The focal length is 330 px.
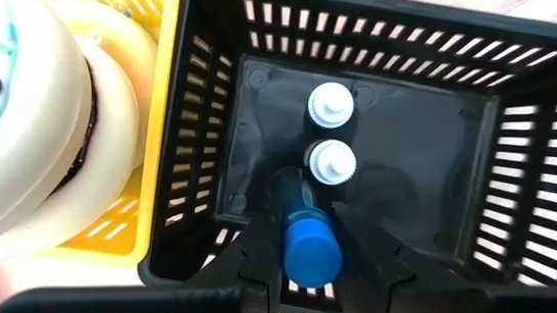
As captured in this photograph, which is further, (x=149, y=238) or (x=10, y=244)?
(x=149, y=238)

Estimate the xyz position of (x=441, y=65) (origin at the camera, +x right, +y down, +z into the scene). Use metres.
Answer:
(0.070, -0.039, 0.143)

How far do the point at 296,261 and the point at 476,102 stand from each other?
5.27 inches

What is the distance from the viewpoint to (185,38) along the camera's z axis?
11.7cm

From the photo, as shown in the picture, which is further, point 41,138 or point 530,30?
point 530,30

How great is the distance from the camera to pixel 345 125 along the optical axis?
0.543 ft

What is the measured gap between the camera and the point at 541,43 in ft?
0.377

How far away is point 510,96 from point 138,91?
163 millimetres

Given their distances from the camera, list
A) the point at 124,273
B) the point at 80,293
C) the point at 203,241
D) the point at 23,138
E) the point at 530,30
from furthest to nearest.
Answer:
the point at 124,273, the point at 203,241, the point at 530,30, the point at 23,138, the point at 80,293

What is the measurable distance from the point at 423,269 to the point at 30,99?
0.311 feet

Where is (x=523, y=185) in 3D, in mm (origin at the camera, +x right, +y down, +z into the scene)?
(106, 12, 144)

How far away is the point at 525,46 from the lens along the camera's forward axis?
0.386 feet

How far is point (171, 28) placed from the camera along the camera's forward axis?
0.374 feet

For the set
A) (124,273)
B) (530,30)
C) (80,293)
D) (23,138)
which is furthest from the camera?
(124,273)

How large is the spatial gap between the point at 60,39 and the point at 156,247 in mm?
76

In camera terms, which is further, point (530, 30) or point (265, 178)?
point (265, 178)

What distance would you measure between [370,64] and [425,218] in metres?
0.082

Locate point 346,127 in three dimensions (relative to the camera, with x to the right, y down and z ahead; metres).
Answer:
(0.034, -0.014, 0.166)

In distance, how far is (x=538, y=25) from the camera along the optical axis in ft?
0.364

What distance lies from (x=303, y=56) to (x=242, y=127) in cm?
4.6

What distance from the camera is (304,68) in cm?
16.4

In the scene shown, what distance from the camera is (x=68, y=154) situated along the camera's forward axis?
87mm

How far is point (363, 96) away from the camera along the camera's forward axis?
0.165m
